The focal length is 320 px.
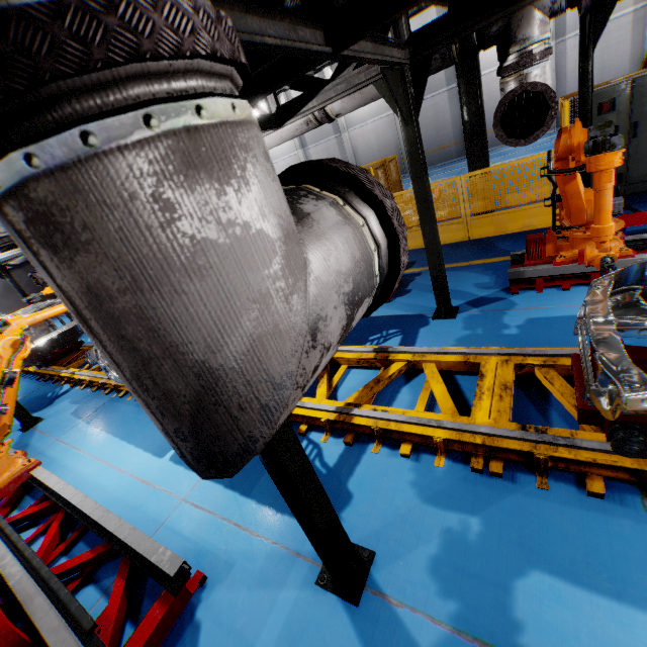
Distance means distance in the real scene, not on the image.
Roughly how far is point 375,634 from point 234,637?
1062mm

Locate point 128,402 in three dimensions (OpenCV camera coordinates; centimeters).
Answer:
(-378, 154, 628)

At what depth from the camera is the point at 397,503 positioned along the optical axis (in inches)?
111

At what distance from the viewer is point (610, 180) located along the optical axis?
324 cm

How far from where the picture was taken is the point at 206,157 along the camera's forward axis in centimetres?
49

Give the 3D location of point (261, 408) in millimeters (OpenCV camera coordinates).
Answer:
(-121, 166, 629)

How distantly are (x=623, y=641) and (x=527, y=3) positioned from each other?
502 centimetres

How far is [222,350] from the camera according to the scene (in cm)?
56

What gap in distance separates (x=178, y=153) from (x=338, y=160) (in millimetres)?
688

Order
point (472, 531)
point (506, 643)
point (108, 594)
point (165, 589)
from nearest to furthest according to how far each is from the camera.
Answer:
point (506, 643), point (472, 531), point (165, 589), point (108, 594)

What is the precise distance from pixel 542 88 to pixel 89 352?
25.5 ft

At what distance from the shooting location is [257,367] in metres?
0.60

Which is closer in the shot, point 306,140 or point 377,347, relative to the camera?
point 377,347

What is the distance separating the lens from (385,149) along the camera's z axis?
74.5 feet

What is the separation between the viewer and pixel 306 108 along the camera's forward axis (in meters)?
4.62

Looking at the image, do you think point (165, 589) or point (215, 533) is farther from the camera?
point (215, 533)

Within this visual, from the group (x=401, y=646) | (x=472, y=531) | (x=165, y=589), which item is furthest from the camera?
(x=165, y=589)

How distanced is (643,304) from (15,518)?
7.31 metres

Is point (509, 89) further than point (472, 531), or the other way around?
point (509, 89)

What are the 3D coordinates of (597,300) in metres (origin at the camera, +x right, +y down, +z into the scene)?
(2.37, -0.20, 2.79)

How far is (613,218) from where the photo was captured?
434cm

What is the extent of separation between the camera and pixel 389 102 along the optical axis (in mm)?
4133

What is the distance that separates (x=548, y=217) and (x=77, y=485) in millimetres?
9702
